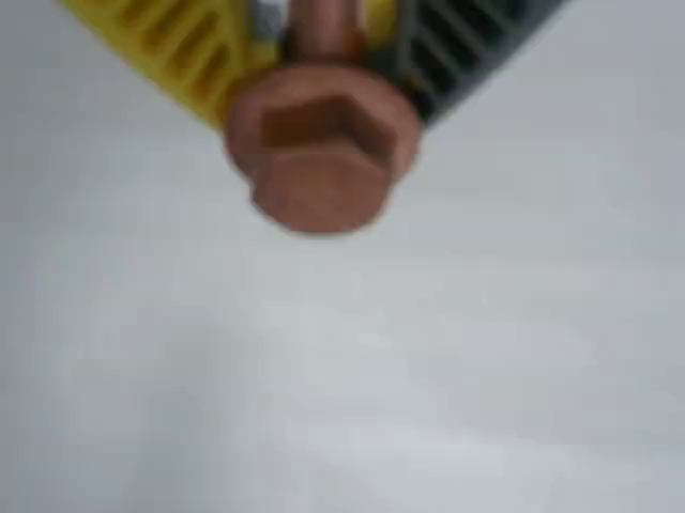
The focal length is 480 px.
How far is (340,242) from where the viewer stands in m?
0.237

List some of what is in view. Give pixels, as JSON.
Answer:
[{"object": "held bolt", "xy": [322, 144]}]
